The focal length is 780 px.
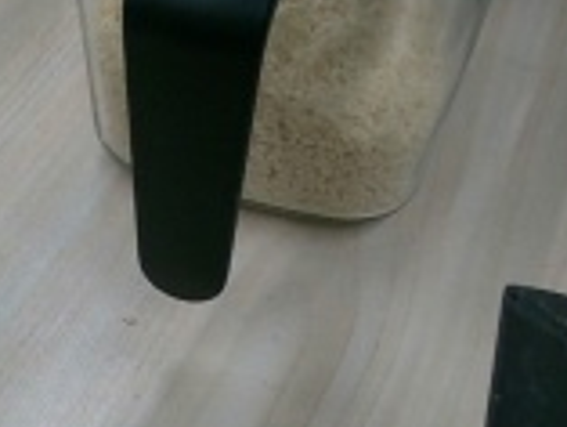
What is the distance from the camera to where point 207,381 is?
14.5 cm

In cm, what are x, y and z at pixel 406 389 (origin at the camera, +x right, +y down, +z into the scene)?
(2.2, 3.3, 14.9)

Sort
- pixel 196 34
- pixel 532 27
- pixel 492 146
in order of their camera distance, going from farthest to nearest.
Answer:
pixel 532 27, pixel 492 146, pixel 196 34

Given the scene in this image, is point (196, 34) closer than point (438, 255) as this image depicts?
Yes

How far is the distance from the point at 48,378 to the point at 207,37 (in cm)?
7.6

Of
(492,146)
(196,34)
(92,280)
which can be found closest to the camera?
(196,34)

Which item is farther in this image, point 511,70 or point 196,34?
point 511,70

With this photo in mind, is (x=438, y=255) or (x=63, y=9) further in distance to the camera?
(x=63, y=9)

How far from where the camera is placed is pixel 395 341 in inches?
6.10

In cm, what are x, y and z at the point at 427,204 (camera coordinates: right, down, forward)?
(3.0, -0.2, 17.7)

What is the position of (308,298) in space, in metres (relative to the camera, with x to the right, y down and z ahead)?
(0.005, 0.017, 0.159)

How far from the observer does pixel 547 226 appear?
0.577ft

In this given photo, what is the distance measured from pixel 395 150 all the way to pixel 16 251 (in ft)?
0.259

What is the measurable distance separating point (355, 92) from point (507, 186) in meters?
0.058

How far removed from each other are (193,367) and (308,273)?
3.2 cm

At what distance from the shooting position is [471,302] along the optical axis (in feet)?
0.532

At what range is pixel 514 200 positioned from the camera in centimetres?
17.9

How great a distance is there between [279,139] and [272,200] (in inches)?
0.69

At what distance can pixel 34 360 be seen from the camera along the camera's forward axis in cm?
14.4

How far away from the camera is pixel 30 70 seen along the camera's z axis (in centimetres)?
19.1

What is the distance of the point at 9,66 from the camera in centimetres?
19.2

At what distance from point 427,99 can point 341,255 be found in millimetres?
38

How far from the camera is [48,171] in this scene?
173mm
